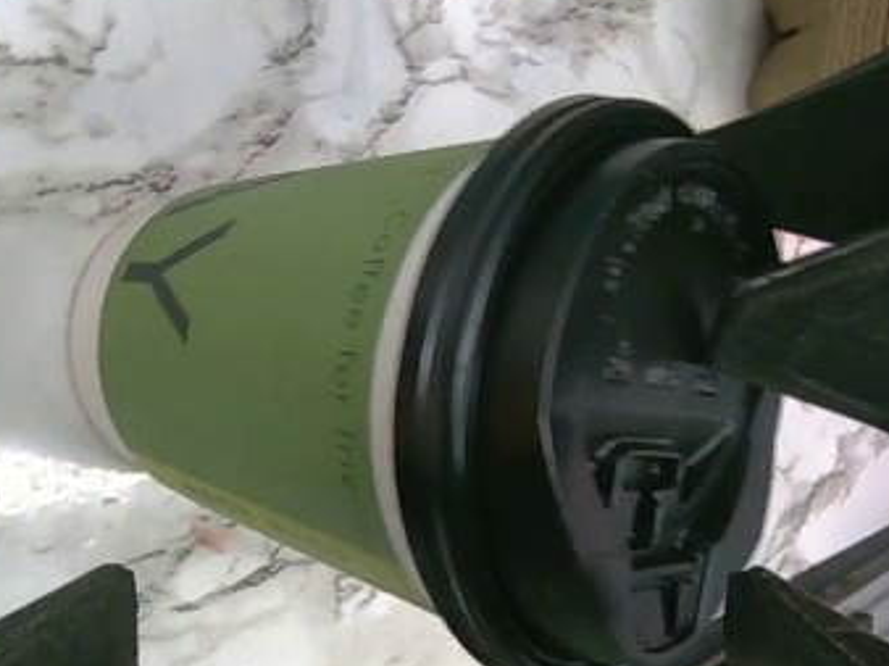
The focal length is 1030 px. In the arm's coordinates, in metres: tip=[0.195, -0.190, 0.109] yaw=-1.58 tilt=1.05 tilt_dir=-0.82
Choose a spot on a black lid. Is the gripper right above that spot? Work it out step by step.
Black lid: at (582, 456)
Where the gripper would land: (431, 587)
Gap right in the image: about 0.001 m
Gap up in the image: about 0.023 m
Image right, in the arm's axes = (cos(yaw), sin(yaw)) = (cos(-1.58), sin(-1.58)) = (-0.009, -1.000)
Image up, in the arm's axes = (-sin(yaw), cos(yaw)) = (1.000, -0.009)
Move = gap right * image right + gap up * image up = 0.001 * (-0.009, -1.000) + 0.023 * (1.000, -0.009) = (0.023, -0.001) m
Target = tip + move = (0.195, -0.190) + (0.023, -0.001) = (0.218, -0.191) m
Distance to move = sqrt(0.023^2 + (-0.001)^2) = 0.023 m
Lined up (within 0.02 m)? 0.023 >= 0.02, so no
